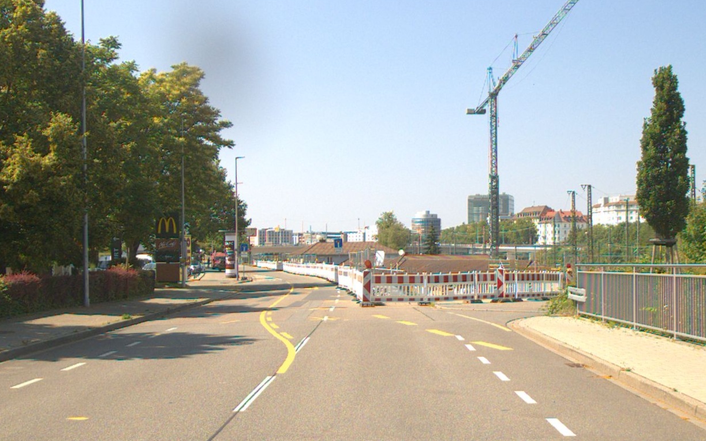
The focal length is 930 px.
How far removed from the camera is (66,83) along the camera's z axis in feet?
101

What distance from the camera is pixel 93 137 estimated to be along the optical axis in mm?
31986

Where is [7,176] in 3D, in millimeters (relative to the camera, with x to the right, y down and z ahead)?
(-9908, -1206, 27230)

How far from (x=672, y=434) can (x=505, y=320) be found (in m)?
15.0

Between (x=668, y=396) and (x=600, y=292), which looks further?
(x=600, y=292)

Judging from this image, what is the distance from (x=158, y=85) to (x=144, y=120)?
33.7 feet

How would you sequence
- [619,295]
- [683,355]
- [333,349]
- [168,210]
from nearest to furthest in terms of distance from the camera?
[683,355] → [333,349] → [619,295] → [168,210]

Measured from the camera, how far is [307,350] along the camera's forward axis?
16.2 m

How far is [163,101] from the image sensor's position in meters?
58.1

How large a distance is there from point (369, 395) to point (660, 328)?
8.87 metres

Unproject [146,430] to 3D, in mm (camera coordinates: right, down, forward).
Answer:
(-1917, 1863, 8702)

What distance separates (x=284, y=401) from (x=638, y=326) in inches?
426

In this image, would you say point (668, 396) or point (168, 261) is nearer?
point (668, 396)

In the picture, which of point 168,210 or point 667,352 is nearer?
point 667,352

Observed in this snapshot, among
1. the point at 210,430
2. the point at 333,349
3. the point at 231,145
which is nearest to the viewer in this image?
the point at 210,430

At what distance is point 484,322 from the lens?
2231 centimetres

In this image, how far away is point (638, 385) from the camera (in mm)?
11482

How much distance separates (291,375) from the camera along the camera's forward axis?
1297cm

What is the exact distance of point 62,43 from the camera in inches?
1231

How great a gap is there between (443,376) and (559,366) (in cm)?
220

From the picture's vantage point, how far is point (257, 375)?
12798mm

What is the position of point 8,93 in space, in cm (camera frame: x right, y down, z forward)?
(-1288, -451, 3563)

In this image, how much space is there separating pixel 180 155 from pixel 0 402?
47492 millimetres
